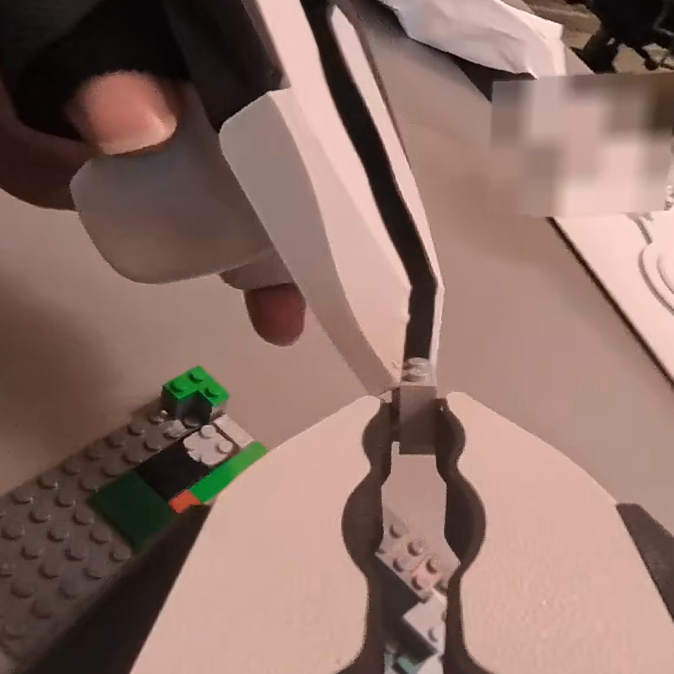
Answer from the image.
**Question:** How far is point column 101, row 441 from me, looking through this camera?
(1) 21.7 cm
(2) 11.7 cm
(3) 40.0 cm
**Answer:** 1

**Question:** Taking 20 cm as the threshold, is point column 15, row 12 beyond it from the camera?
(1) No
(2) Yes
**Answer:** 1

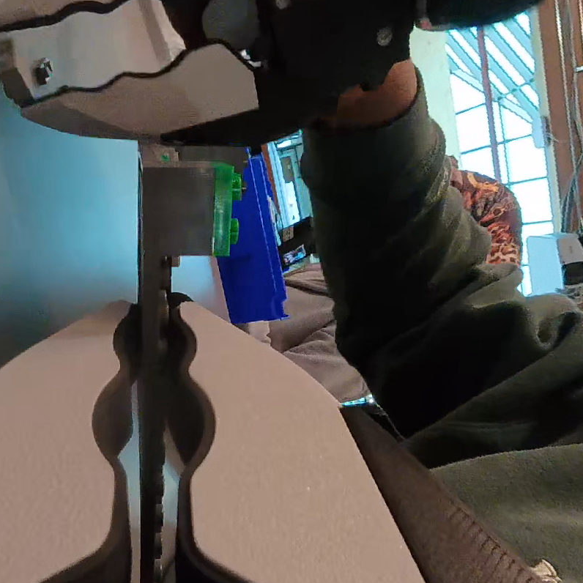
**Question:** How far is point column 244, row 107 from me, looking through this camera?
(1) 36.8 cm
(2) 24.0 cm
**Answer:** 2

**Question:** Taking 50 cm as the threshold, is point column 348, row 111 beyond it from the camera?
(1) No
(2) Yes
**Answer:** 1

